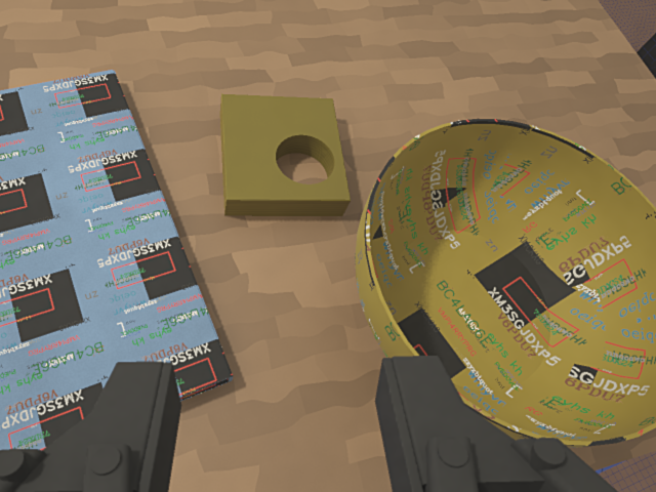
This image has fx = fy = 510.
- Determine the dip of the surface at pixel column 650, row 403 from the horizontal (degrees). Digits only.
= 84
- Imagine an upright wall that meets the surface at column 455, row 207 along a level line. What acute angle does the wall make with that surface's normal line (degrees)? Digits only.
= 43
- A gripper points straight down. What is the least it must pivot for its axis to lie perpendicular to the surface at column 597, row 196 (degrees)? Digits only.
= 81
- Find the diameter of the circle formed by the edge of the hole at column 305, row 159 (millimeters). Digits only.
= 36
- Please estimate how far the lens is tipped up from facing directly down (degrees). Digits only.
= 30
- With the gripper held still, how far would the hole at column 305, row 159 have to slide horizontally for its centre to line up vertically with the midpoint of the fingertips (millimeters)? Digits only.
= 167
